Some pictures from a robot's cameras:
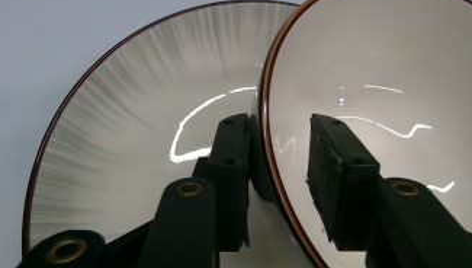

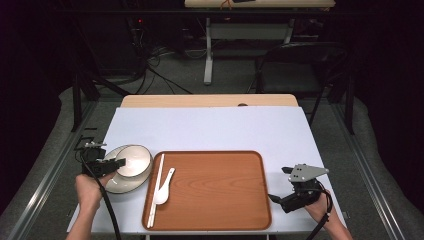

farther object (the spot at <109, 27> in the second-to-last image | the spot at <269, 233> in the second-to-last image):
The spot at <109, 27> in the second-to-last image
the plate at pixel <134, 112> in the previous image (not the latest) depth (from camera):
14.0 centimeters
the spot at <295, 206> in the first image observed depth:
14.1 centimeters
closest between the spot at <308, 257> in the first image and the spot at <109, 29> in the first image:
The spot at <308, 257> in the first image
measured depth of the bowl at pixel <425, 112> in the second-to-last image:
14.0 centimeters
